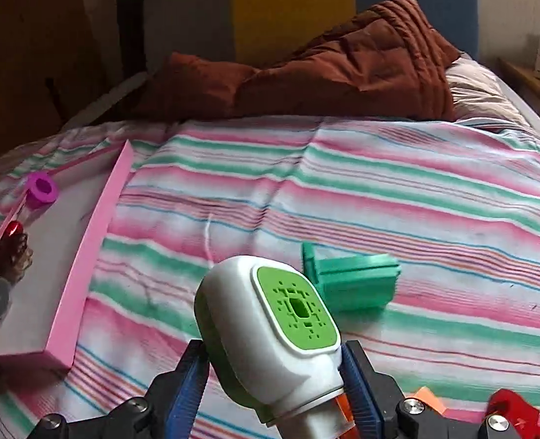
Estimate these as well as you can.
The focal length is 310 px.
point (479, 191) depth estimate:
268 mm.
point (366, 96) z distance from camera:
376 mm.
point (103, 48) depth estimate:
1238 mm.
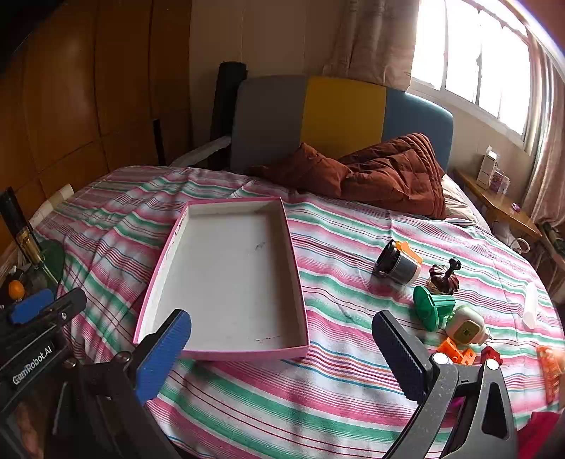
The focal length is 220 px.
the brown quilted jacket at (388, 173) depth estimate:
475 mm.
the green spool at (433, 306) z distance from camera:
228 mm.
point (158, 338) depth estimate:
78 mm.
